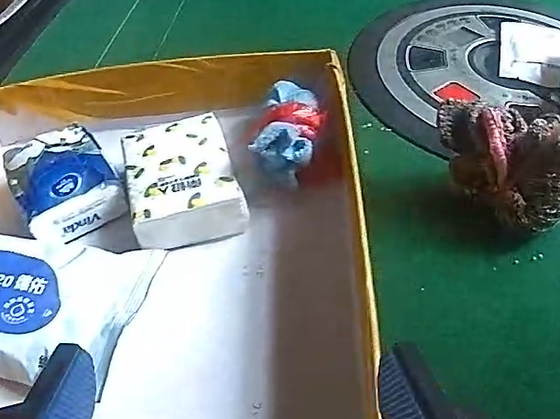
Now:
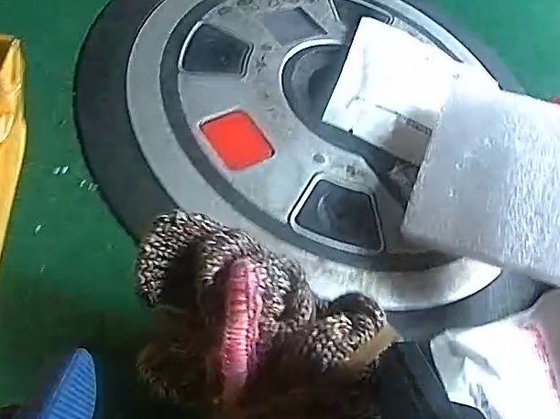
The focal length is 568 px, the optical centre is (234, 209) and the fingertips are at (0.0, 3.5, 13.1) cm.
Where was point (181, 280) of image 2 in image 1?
[460, 130]
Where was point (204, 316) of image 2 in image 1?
[477, 144]
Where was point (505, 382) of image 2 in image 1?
out of view
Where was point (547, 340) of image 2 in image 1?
out of view
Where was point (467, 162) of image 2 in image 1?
out of view
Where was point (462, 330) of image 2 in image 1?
out of view
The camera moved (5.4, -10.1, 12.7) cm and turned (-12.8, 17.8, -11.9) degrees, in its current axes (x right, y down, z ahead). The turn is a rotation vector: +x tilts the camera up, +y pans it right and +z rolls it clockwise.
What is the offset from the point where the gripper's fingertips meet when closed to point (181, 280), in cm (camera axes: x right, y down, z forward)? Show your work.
In image 1: (460, 130)
Lens distortion: significant, but it mostly cancels in the depth
With the camera's turn undone = (460, 130) rotated by (12.8, -17.8, 11.9) degrees = (303, 36)
Parallax in y = 36 - 280 = -244 px
Pixels from centre = 36 - 209 = -173 px
Depth = (focal length * move down - pixels from centre * move ahead) / parallax = (568 * (-10.1) - (-173) * 12.7) / (-244) = (-5736.8 - (-2197.1)) / (-244) = -3539.7 / (-244) = 14.5 cm
Right of the camera = (x - centre x) * depth / focal length = (181 - 234) * 14.5 / 568 = -1.4 cm
Down from the camera = (y - centre y) * depth / focal length = (280 - 209) * 14.5 / 568 = 1.8 cm
Offset = (right, down, depth) - fingertips = (-1.4, 1.8, 14.5) - (0.0, 3.5, 13.1) = (-1.4, -1.7, 1.4) cm
Between the fingers? no
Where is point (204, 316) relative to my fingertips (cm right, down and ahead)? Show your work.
In image 1: (477, 144)
Lens distortion: significant, but it mostly cancels in the depth
With the camera's turn undone = (477, 144) rotated by (12.8, -17.8, 11.9) degrees = (314, 54)
Parallax in y = 54 - 316 = -262 px
Pixels from centre = 54 - 209 = -155 px
Depth = (focal length * move down - pixels from centre * move ahead) / parallax = (568 * (-10.1) - (-155) * 12.7) / (-262) = (-5736.8 - (-1968.5)) / (-262) = -3768.3 / (-262) = 14.4 cm
Right of the camera = (x - centre x) * depth / focal length = (204 - 234) * 14.4 / 568 = -0.8 cm
Down from the camera = (y - centre y) * depth / focal length = (316 - 209) * 14.4 / 568 = 2.7 cm
Offset = (right, down, depth) - fingertips = (-0.8, 2.7, 14.4) - (0.0, 3.5, 13.1) = (-0.8, -0.8, 1.3) cm
Between the fingers? maybe
